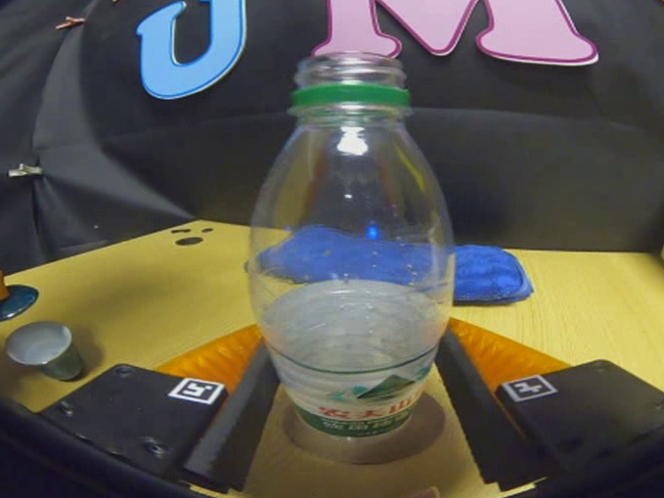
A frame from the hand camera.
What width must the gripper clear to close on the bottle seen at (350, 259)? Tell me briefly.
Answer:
From the image, the width of the bottle seen at (350, 259) is estimated at 6.4 centimeters.
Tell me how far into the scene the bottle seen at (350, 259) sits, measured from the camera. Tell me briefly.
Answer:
Along the camera's viewing axis, the bottle seen at (350, 259) is 8.8 centimeters out.
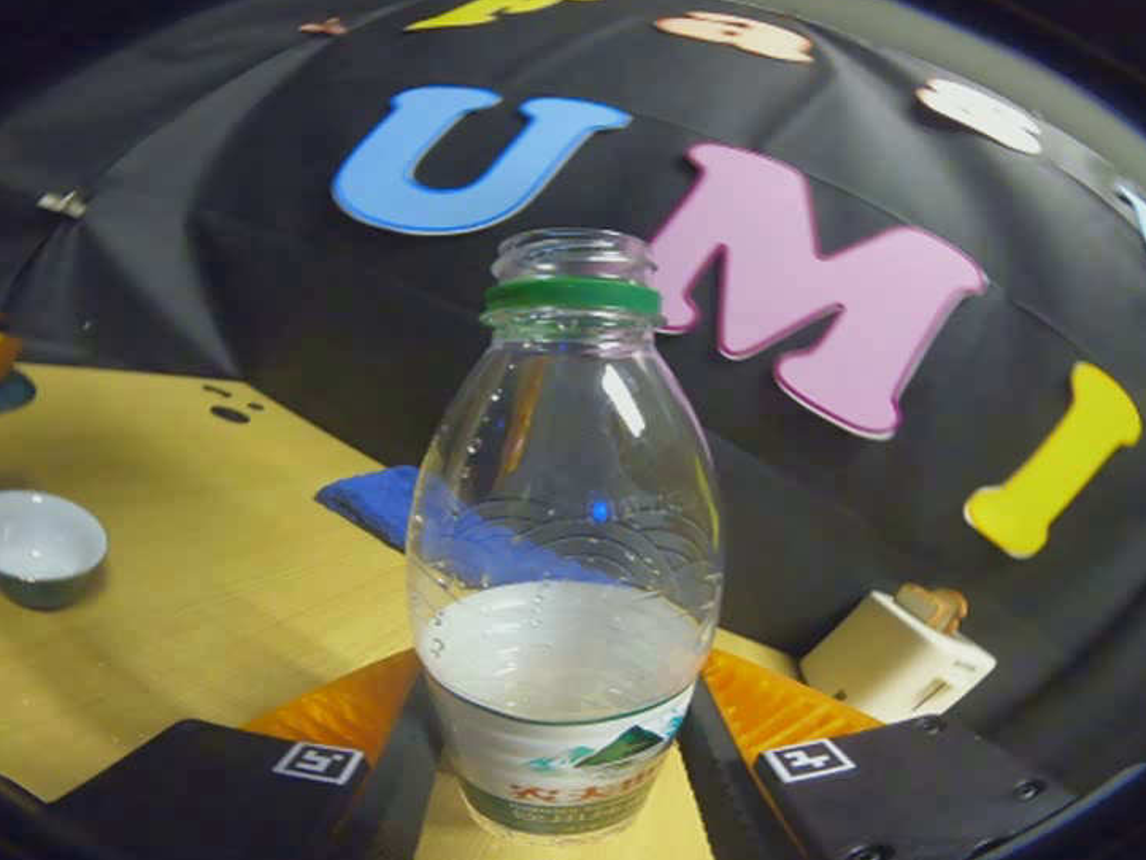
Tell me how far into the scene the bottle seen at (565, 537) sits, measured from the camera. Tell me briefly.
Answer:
Along the camera's viewing axis, the bottle seen at (565, 537) is 9.0 centimeters out.
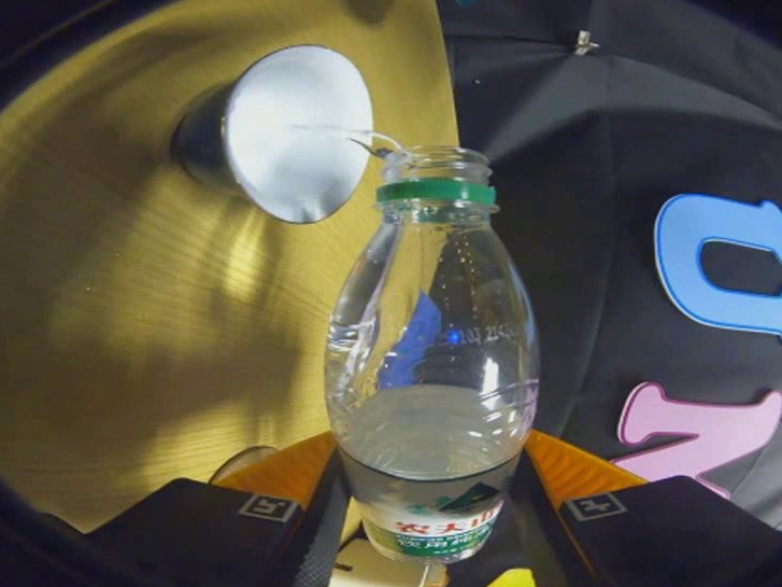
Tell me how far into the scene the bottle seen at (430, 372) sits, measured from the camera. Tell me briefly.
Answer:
Along the camera's viewing axis, the bottle seen at (430, 372) is 9.1 centimeters out.
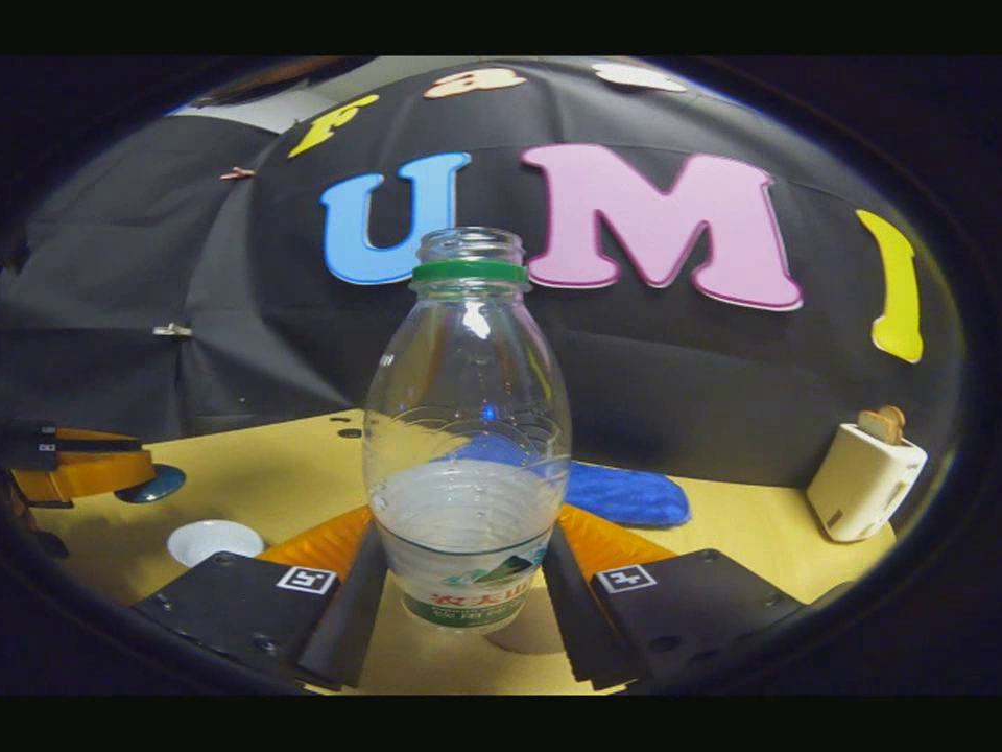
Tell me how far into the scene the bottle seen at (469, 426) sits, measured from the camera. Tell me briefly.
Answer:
Along the camera's viewing axis, the bottle seen at (469, 426) is 9.0 centimeters out.
